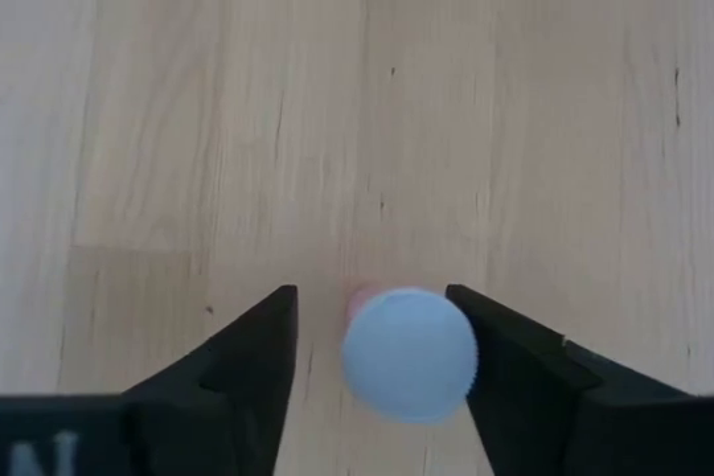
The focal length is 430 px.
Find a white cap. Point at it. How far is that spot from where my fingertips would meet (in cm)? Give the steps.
Where the fingertips would meet: pixel (379, 309), depth ≈ 10.9 cm
White cap: pixel (409, 353), depth ≈ 8.4 cm
Ahead = object depth - fingertip depth = 8.4 - 10.9 = -2.5 cm
Right of the fingertips ≈ 0.3 cm
Down from the fingertips ≈ 0.4 cm
Distance = √(ahead² + right² + down²) = √((-2.5)² + 0.3² + 0.4²) = 2.5 cm
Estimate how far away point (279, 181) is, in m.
0.149
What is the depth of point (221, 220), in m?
0.148
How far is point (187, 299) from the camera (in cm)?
14.6
